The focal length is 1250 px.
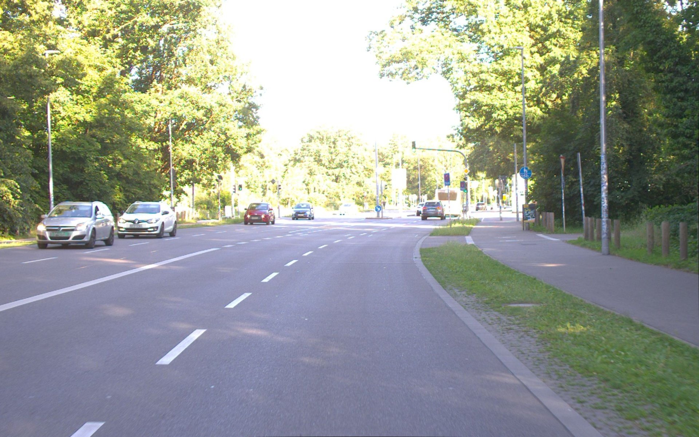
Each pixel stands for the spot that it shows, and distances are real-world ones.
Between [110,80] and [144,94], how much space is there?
10.6 metres

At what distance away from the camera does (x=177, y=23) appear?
7718 cm

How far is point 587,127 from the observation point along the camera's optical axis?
55.7m

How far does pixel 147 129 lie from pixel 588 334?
6631 cm

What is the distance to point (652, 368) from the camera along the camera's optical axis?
35.6 feet

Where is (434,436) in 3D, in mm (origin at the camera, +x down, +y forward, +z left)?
(1429, 8070, -562)

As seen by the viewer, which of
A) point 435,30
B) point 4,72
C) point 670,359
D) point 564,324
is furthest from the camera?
point 435,30

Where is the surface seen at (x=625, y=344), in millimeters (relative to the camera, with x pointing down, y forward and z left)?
(1315, 12660, -2822)

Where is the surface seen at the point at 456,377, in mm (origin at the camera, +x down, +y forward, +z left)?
(1388, 10661, -935)

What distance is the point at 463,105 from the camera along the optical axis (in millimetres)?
74726

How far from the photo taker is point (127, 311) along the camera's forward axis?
16619 millimetres

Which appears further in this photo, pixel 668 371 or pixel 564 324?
pixel 564 324

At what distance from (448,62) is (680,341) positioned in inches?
2352

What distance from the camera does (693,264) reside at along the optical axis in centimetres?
2582

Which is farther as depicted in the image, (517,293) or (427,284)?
(427,284)

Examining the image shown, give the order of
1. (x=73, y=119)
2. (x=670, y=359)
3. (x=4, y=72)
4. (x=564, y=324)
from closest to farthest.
(x=670, y=359), (x=564, y=324), (x=4, y=72), (x=73, y=119)

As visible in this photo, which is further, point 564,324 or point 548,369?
point 564,324

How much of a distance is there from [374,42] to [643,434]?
67253 millimetres

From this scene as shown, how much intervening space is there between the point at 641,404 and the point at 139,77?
69239 millimetres

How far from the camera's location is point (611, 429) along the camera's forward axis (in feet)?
27.3

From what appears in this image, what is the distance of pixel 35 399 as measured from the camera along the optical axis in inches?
368

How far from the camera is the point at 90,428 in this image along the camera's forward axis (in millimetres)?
8166

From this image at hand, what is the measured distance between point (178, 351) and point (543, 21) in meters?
62.1
